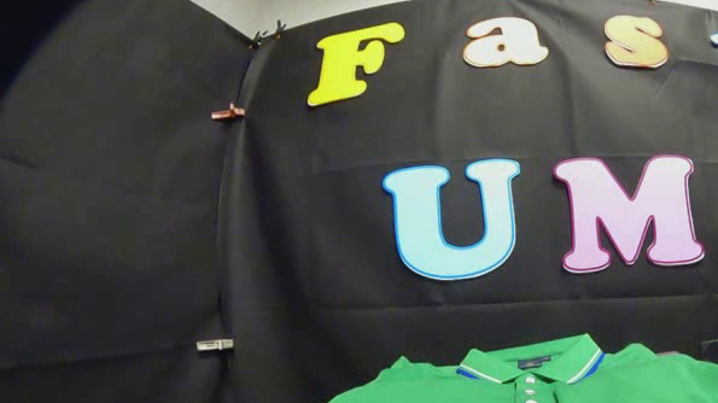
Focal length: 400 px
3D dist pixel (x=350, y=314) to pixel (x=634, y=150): 85.5 cm
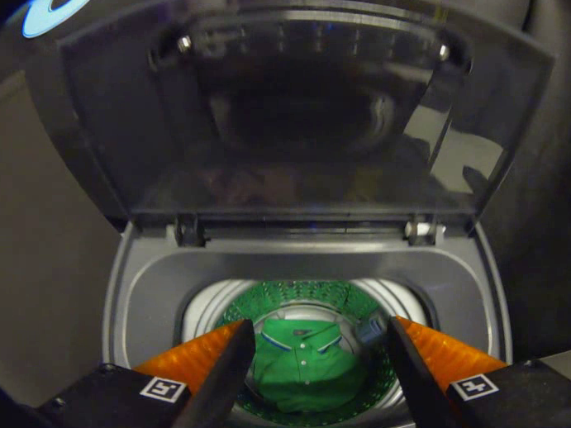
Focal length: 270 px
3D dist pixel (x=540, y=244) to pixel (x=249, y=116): 69.1 cm
